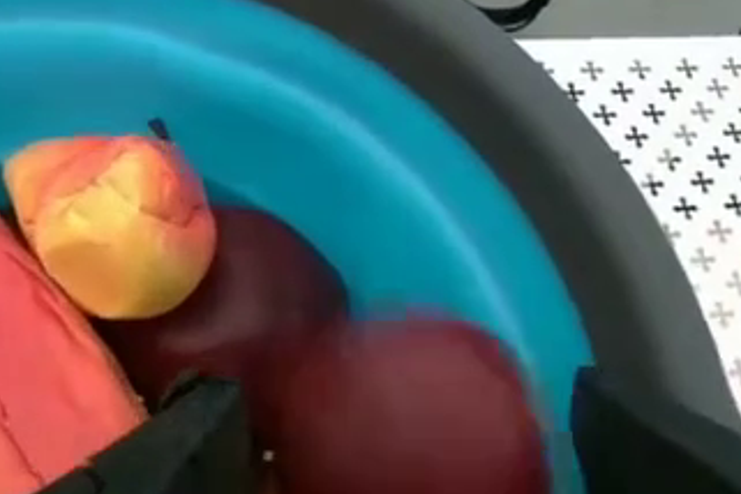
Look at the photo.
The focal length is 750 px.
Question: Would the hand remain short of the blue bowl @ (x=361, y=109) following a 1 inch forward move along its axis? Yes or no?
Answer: Yes

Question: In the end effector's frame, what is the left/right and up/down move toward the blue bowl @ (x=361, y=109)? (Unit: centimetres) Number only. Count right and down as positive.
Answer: (-0.6, -3.5)

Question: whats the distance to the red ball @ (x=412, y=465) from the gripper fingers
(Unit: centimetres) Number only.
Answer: 1.2

